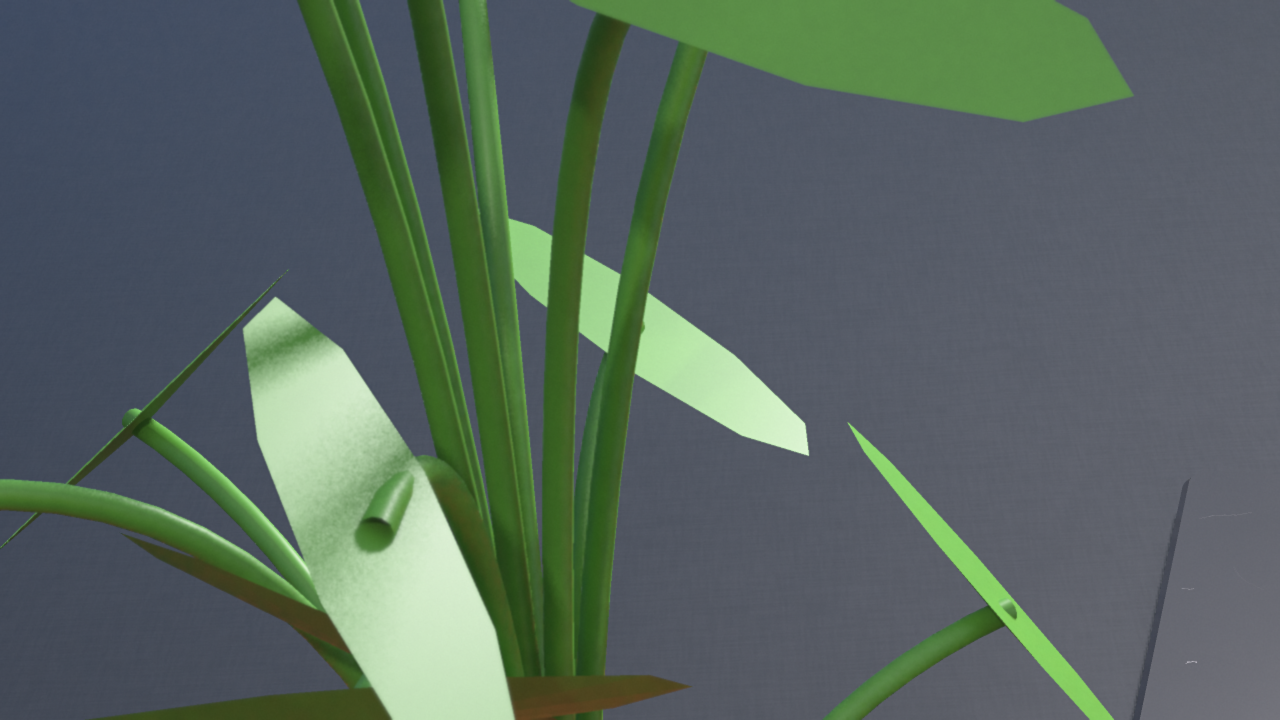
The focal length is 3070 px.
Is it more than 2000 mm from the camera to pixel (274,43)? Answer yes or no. no
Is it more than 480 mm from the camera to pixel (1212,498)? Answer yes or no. yes
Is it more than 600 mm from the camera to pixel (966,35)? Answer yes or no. no
